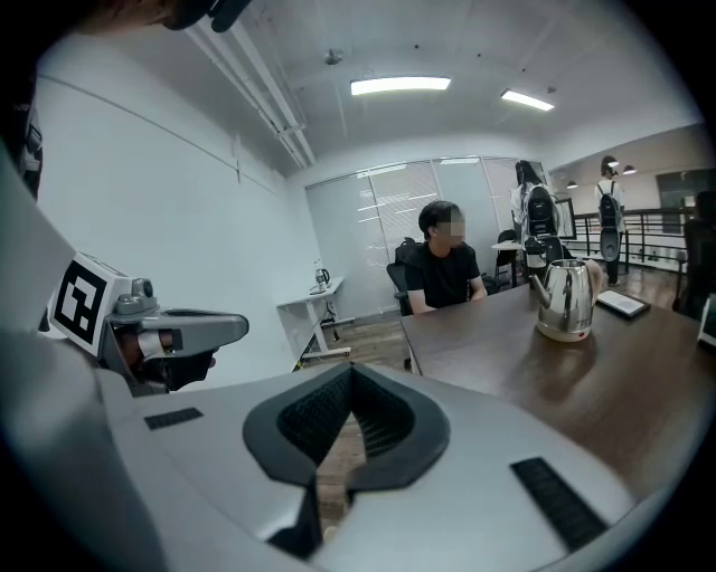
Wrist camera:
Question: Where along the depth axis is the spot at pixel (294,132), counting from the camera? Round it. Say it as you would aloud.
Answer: One hundred sixty-five centimetres

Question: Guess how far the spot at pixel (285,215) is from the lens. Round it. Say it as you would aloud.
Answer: Two hundred twenty-eight centimetres

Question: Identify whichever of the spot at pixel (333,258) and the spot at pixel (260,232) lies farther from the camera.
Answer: The spot at pixel (333,258)

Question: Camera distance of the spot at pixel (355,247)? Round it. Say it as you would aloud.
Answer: Two hundred seventy-one centimetres

